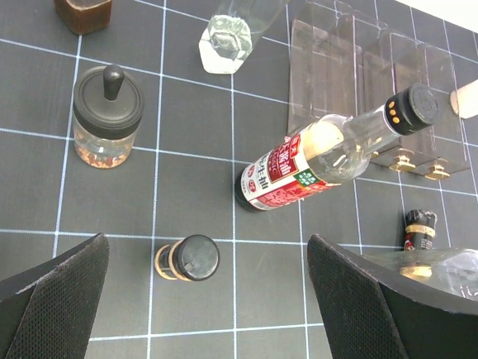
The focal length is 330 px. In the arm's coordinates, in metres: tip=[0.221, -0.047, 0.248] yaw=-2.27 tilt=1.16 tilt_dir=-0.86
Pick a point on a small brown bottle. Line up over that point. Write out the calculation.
Small brown bottle: at (84, 16)
Going straight down, the gripper lands at: (133, 266)
Offset right in the picture ≈ -0.079 m
Offset up in the picture ≈ 0.281 m
Picture right, in the arm's axes = (cos(yaw), sin(yaw)) = (cos(-2.27), sin(-2.27)) = (-0.644, -0.765)
Picture up, in the arm's axes = (-sin(yaw), cos(yaw)) = (0.765, -0.644)
Move = offset right · picture right + offset up · picture up = -0.079 · (-0.644, -0.765) + 0.281 · (0.765, -0.644) = (0.266, -0.121) m
New position = tip + move = (0.221, -0.047) + (0.266, -0.121) = (0.487, -0.168) m
Distance to move = √(0.266² + (-0.121)²) = 0.292 m
Lined up already (within 0.02 m)? 0.292 ≥ 0.02, so no
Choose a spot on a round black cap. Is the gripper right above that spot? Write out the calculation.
Round black cap: at (108, 103)
Going straight down, the gripper lands at: (133, 266)
Offset right in the picture ≈ -0.045 m
Offset up in the picture ≈ 0.132 m
Picture right, in the arm's axes = (cos(yaw), sin(yaw)) = (cos(-2.27), sin(-2.27)) = (-0.644, -0.765)
Picture up, in the arm's axes = (-sin(yaw), cos(yaw)) = (0.765, -0.644)
Move = offset right · picture right + offset up · picture up = -0.045 · (-0.644, -0.765) + 0.132 · (0.765, -0.644) = (0.130, -0.051) m
New position = tip + move = (0.221, -0.047) + (0.130, -0.051) = (0.351, -0.098) m
Distance to move = √(0.130² + (-0.051)²) = 0.140 m
Lined up (within 0.02 m)? 0.140 ≥ 0.02, so no
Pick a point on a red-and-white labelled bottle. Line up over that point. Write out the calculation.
Red-and-white labelled bottle: at (328, 153)
Going straight down, the gripper lands at: (133, 266)
Offset right in the picture ≈ 0.135 m
Offset up in the picture ≈ 0.090 m
Picture right, in the arm's axes = (cos(yaw), sin(yaw)) = (cos(-2.27), sin(-2.27)) = (-0.644, -0.765)
Picture up, in the arm's axes = (-sin(yaw), cos(yaw)) = (0.765, -0.644)
Move = offset right · picture right + offset up · picture up = 0.135 · (-0.644, -0.765) + 0.090 · (0.765, -0.644) = (-0.018, -0.161) m
New position = tip + move = (0.221, -0.047) + (-0.018, -0.161) = (0.203, -0.208) m
Distance to move = √((-0.018)² + (-0.161)²) = 0.162 m
Lined up already (within 0.02 m)? 0.162 ≥ 0.02, so no
